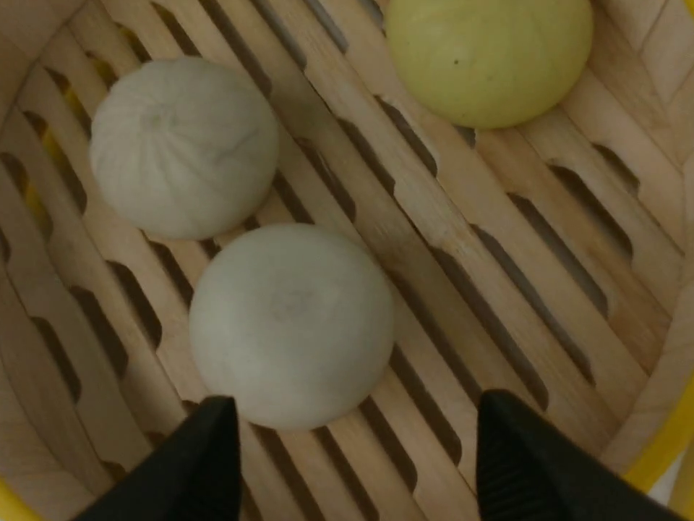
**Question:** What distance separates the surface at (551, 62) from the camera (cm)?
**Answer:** ~17.9 cm

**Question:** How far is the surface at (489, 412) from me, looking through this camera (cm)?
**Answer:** ~10.8 cm

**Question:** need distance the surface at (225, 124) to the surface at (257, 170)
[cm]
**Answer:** ~1.6 cm

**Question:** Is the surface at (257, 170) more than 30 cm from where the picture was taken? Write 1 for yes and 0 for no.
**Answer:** 0

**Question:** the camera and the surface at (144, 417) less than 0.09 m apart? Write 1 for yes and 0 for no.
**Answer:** 0

